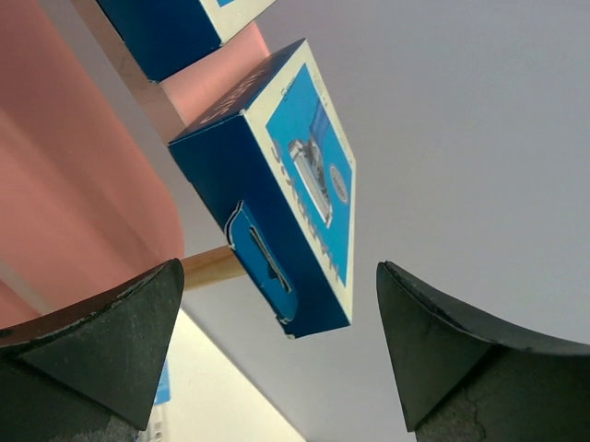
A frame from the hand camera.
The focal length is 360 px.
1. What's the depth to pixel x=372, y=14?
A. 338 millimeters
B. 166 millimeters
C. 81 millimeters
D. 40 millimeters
A. 338 millimeters
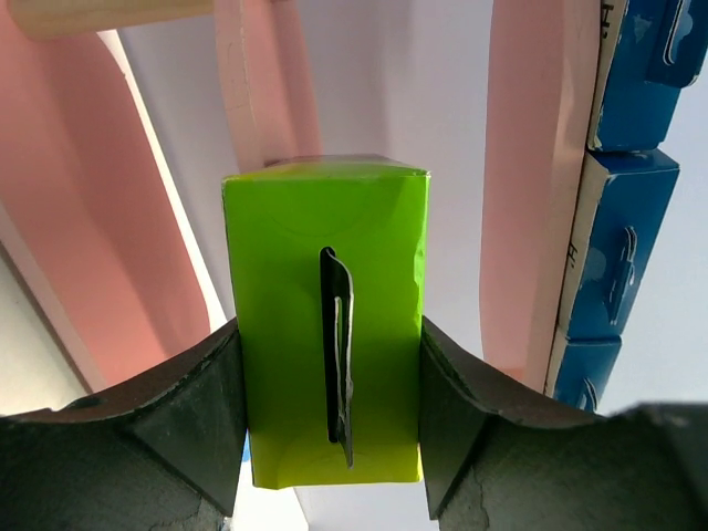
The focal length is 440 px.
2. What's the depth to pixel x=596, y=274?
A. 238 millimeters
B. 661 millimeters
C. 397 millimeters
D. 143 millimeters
A. 238 millimeters
